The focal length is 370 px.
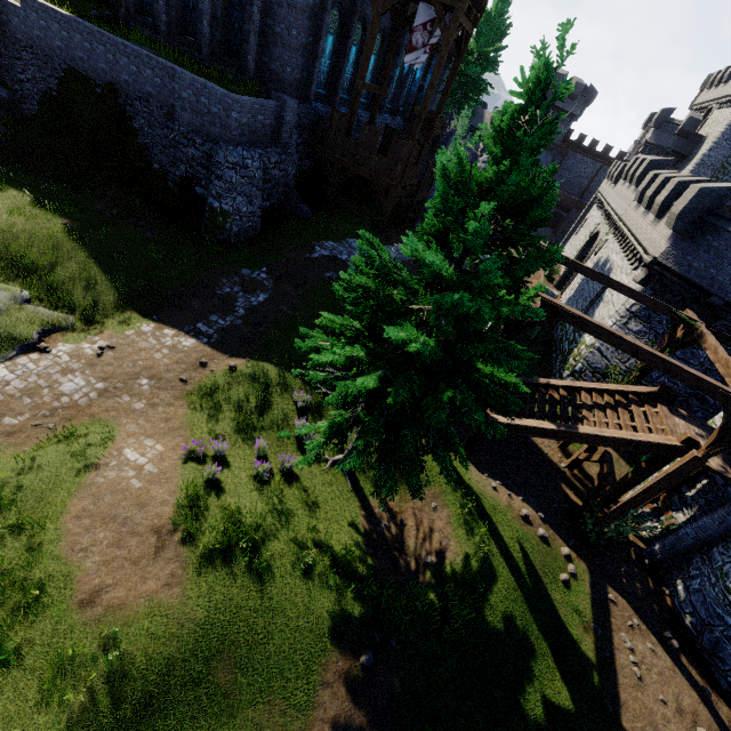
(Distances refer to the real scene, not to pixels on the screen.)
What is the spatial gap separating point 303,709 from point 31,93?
30840 mm

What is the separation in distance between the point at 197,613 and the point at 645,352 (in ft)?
40.4

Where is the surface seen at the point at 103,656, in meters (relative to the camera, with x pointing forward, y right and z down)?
(6.88, -4.93, 5.47)

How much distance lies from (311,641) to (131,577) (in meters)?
4.27

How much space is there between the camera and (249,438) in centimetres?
1209

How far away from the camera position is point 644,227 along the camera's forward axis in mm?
20734

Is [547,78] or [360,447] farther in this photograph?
[360,447]

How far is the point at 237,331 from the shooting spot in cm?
1523

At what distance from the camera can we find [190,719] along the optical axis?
720 cm

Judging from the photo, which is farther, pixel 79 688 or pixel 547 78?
pixel 79 688

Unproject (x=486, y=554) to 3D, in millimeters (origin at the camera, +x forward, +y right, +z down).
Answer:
(10812, 3565, 5592)

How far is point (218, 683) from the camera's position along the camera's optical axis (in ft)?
24.9

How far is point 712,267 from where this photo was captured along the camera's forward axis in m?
15.4

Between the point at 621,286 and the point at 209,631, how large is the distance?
16.7 meters

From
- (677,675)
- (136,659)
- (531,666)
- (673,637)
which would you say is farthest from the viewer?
(673,637)

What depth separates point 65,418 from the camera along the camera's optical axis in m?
11.2

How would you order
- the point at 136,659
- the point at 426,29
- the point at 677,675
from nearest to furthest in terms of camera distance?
the point at 136,659 → the point at 677,675 → the point at 426,29

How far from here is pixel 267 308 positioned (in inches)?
631

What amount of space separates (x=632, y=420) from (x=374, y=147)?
1868 centimetres

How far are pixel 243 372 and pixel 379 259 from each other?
8.63m

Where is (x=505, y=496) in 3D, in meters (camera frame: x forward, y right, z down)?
(12.87, 4.93, 4.60)

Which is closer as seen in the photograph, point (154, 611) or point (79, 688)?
point (79, 688)

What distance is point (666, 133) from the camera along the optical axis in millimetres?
41812
